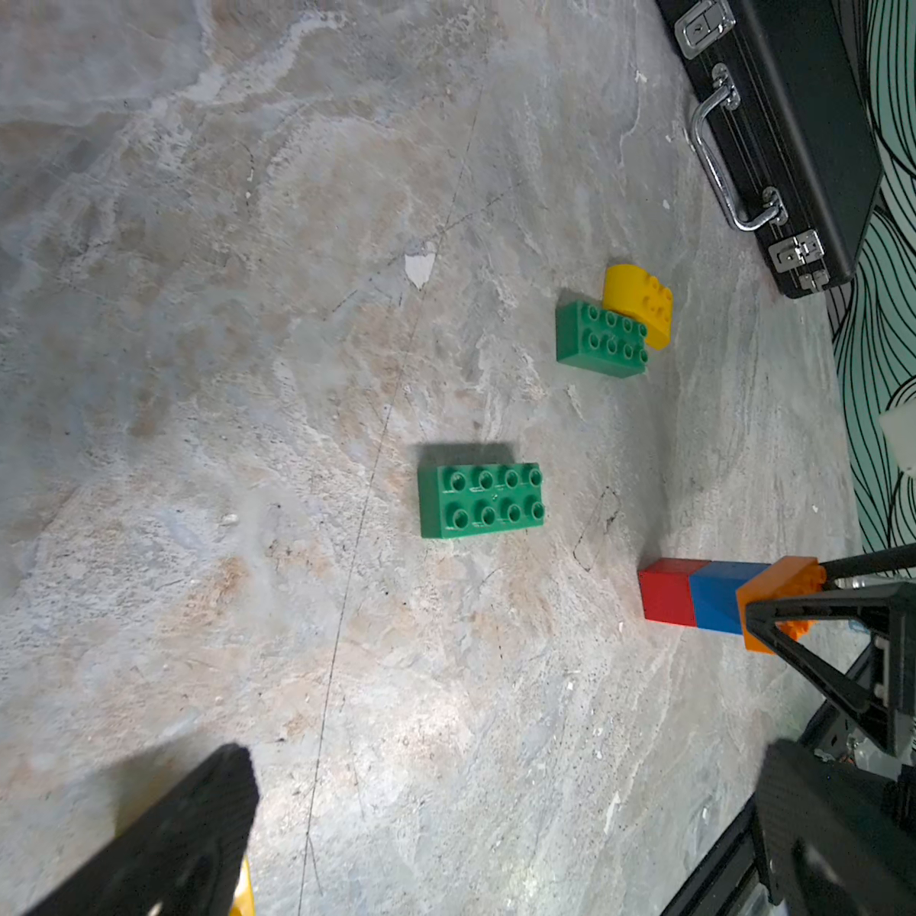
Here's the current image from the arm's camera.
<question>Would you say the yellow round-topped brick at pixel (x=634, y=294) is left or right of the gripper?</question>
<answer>I'm going with right.</answer>
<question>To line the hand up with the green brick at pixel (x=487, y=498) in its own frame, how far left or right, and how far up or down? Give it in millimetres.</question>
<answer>Move 9 mm left and 39 mm down.</answer>
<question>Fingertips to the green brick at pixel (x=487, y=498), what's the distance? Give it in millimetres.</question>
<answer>163 mm in a straight line.</answer>
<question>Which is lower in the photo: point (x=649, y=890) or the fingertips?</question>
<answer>In the photo, point (x=649, y=890) appears lower than the fingertips.</answer>
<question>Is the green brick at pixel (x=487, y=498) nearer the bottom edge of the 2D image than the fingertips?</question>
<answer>No.</answer>
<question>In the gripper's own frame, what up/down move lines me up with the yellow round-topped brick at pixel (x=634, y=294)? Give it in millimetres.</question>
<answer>Move the gripper 29 mm up.</answer>
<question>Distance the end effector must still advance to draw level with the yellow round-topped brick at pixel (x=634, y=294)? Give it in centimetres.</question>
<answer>29.6 cm more.</answer>
